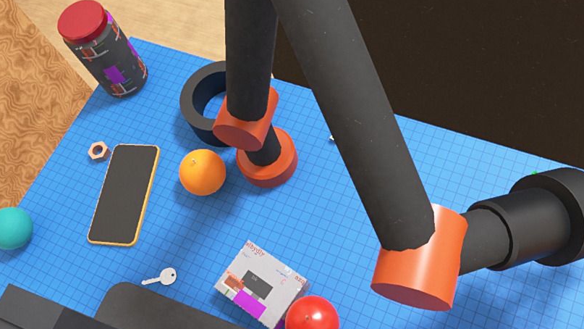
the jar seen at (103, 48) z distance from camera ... 75.8 cm
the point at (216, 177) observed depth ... 72.6 cm
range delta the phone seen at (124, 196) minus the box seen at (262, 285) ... 11.2 cm
